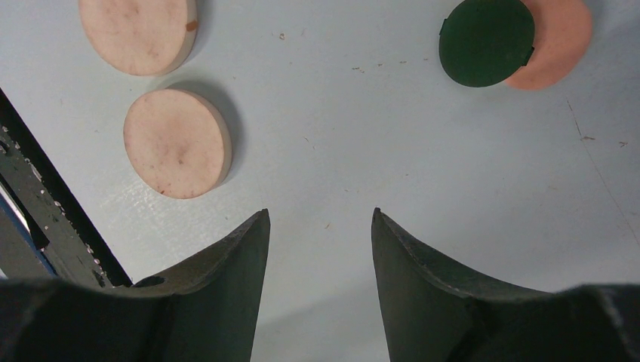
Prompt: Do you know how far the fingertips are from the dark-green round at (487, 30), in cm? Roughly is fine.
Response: 14 centimetres

